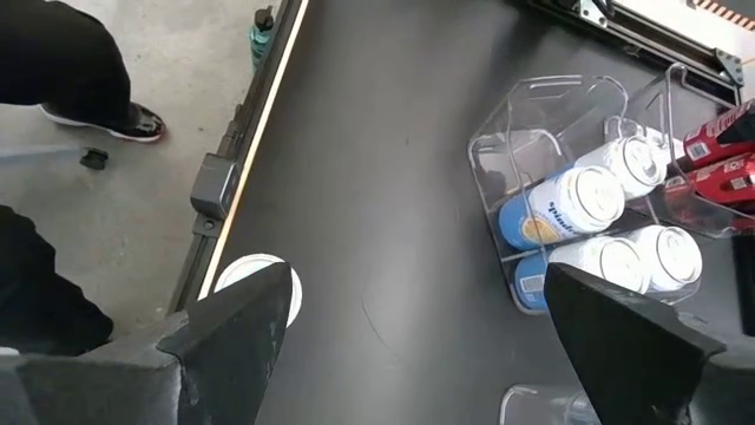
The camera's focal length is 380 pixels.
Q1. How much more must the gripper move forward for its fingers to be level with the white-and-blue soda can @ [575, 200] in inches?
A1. 9.4

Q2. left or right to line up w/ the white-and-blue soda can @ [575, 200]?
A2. right

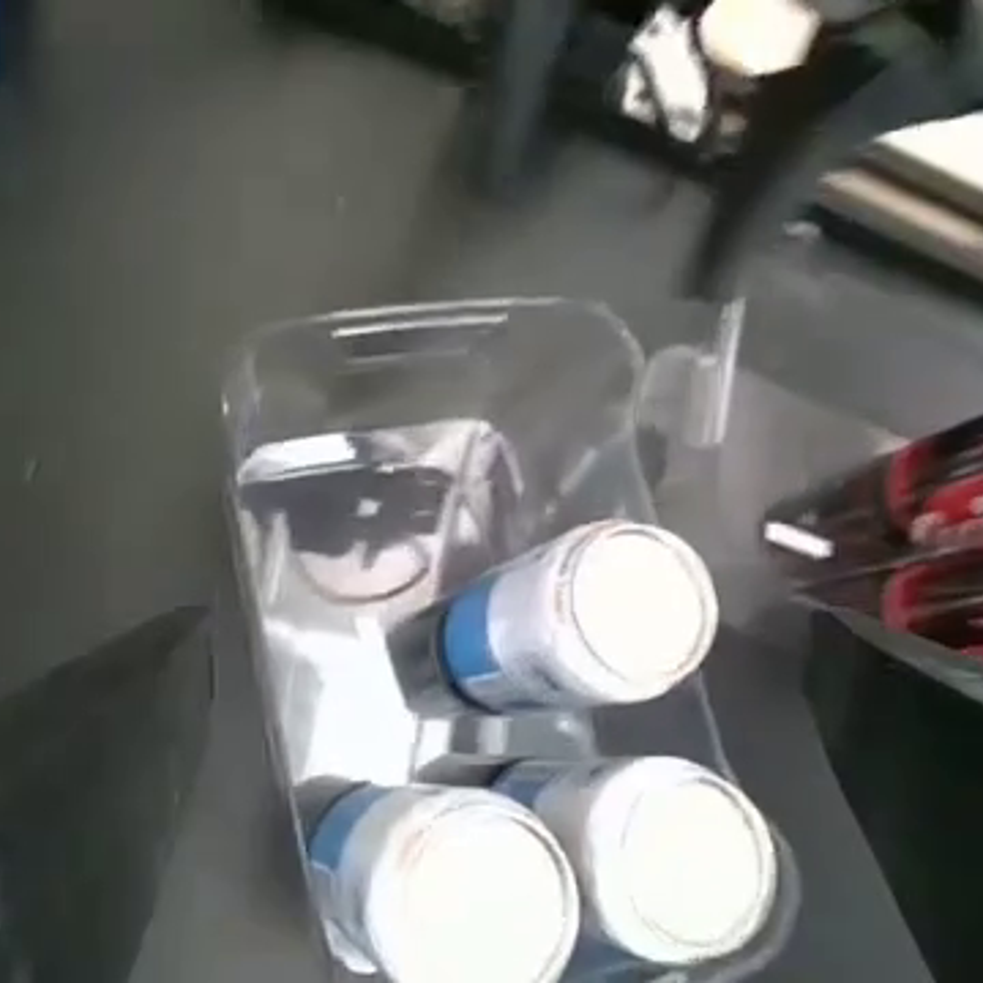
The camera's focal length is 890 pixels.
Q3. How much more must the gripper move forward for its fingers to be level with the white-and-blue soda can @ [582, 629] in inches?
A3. 6.8

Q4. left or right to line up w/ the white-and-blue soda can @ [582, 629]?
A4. right

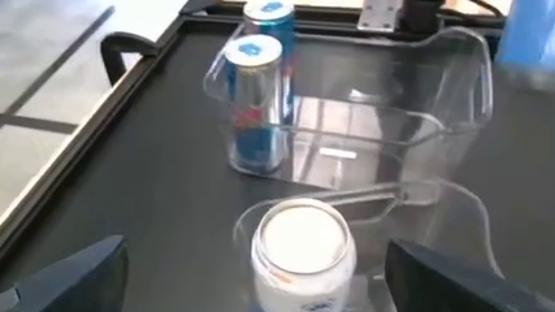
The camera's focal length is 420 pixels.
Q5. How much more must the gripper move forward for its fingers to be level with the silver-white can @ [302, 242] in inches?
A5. 5.4

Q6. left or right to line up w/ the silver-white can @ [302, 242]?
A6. right

